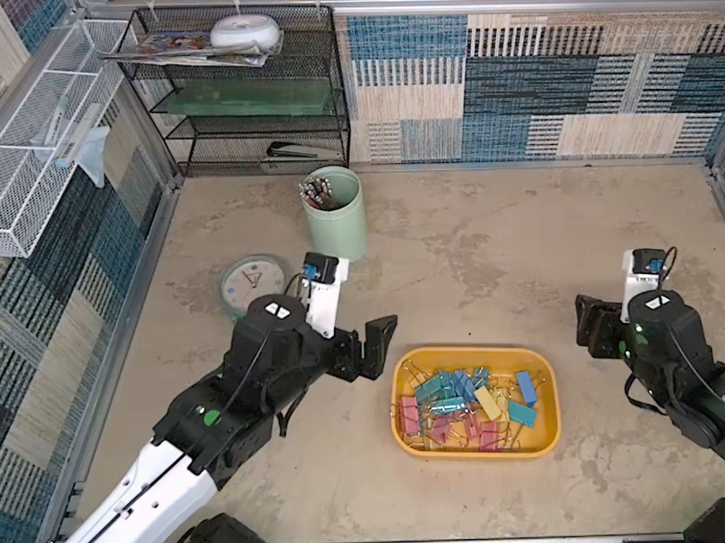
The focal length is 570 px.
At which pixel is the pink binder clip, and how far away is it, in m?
(410, 411), 0.866 m
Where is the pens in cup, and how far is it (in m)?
(317, 192), 0.955 m
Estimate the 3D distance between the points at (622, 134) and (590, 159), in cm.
8.6
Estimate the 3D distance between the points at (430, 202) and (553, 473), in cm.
55.1
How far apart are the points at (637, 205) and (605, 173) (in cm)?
10.6
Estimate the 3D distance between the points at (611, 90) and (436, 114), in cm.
35.1
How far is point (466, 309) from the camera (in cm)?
101.6
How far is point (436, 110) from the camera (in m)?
1.16
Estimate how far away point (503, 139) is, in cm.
122.7
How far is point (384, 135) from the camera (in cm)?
120.7
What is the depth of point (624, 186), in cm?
120.1
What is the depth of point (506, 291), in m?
1.04
